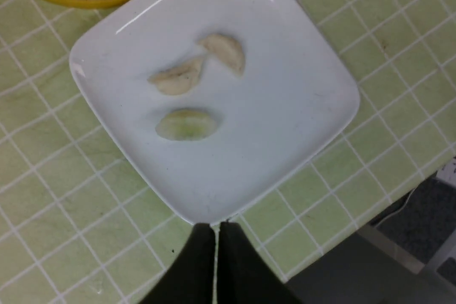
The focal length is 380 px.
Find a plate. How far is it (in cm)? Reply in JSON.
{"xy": [282, 109], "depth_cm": 41.1}
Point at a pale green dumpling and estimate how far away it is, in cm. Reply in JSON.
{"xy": [187, 125], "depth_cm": 38.0}
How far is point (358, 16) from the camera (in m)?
0.43
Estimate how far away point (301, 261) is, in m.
0.40
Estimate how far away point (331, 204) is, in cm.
41.4
